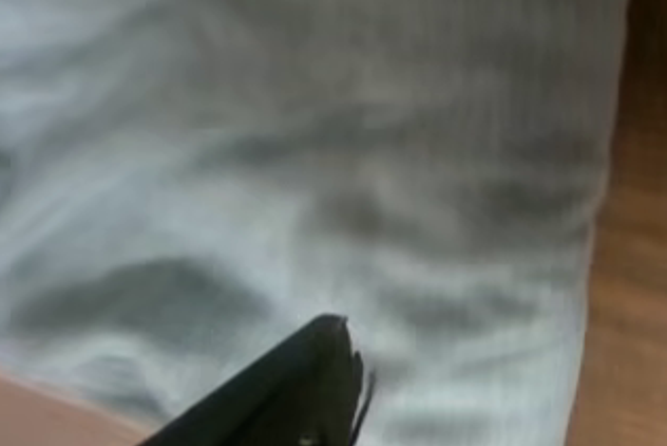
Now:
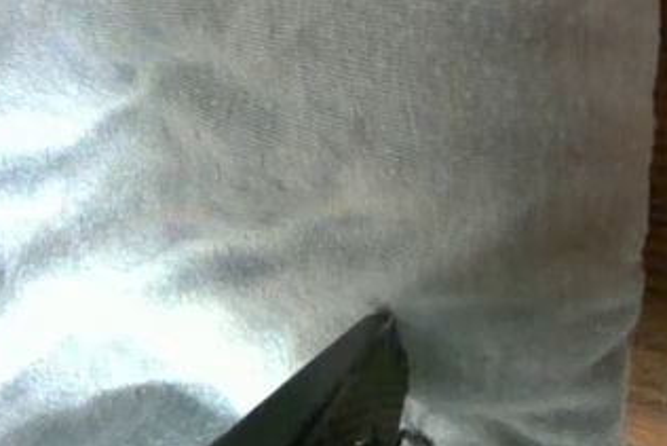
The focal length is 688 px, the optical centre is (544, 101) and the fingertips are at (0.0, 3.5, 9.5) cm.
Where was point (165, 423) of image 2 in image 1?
[180, 292]
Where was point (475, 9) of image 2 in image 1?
out of view
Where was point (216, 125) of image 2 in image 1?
[246, 23]
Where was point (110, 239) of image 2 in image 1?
[128, 127]
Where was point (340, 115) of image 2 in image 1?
[368, 18]
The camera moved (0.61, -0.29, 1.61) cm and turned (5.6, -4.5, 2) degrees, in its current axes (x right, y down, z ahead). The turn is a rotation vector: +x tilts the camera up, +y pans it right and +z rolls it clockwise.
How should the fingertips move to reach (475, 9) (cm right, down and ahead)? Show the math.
Match in image 1: out of view, so can't triangulate
Depth by eye ≈ 9.3 cm
Right of the camera = (x - centre x) × depth / focal length = (475 - 544) × 9.3 / 688 = -0.9 cm
Down from the camera = (y - centre y) × depth / focal length = (9 - 101) × 9.3 / 688 = -1.2 cm
Offset = (right, down, depth) - fingertips = (-0.9, -1.2, 9.3) - (0.0, 3.5, 9.5) = (-0.9, -4.7, -0.2) cm
Between the fingers? no
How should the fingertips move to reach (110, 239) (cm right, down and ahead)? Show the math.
Match in image 1: (128, 127)
Lens distortion: small
With the camera's turn undone = (128, 127) rotated by (-5.6, 4.5, -2) degrees = (197, 205)
Parallax in x = 197 - 110 = 87 px
Pixels from centre = 197 - 544 = -347 px
Depth = (focal length × move right - pixels from centre × move ahead) / parallax = (688 × 0.61 - (-347) × 1.61) / 87 = (419.68 - (-558.67)) / 87 = 978.35 / 87 = 11.2 cm
Right of the camera = (x - centre x) × depth / focal length = (110 - 544) × 11.2 / 688 = -7.1 cm
Down from the camera = (y - centre y) × depth / focal length = (239 - 101) × 11.2 / 688 = 2.2 cm
Offset = (right, down, depth) - fingertips = (-7.1, 2.2, 11.2) - (0.0, 3.5, 9.5) = (-7.1, -1.3, 1.7) cm
Between the fingers? no
